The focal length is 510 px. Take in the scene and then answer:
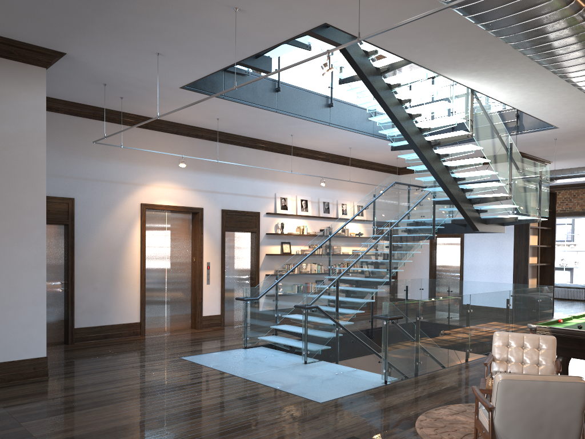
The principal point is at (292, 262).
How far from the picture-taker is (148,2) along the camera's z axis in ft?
17.6

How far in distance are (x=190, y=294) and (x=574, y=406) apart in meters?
8.75

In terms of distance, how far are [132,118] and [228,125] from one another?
75.8 inches

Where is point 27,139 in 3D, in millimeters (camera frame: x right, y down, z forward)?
(-3500, -1633, 6696)

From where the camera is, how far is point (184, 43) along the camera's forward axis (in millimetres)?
6430

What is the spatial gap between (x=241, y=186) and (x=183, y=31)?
5.91 m

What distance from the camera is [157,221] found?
1077 cm

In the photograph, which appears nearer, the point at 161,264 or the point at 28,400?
the point at 28,400

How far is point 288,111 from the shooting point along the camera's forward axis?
9.81 meters

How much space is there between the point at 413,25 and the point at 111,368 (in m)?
6.17

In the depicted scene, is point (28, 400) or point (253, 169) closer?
point (28, 400)

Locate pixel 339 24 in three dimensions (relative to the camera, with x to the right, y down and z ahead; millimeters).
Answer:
(538, -2749, 5857)

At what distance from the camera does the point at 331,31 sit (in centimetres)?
701

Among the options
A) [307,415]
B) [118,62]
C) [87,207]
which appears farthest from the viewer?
[87,207]

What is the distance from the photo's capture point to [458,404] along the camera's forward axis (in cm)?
591

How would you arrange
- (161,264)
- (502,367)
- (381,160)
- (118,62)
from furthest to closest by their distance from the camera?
(381,160) → (161,264) → (118,62) → (502,367)

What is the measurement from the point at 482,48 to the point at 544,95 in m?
2.58

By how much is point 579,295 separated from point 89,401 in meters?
18.7

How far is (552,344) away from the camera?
224 inches

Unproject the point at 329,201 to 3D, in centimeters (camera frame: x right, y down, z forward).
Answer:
(101, -168, 1389)

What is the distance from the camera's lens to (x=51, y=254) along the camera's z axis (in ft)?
30.4

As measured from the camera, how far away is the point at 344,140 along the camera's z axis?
474 inches
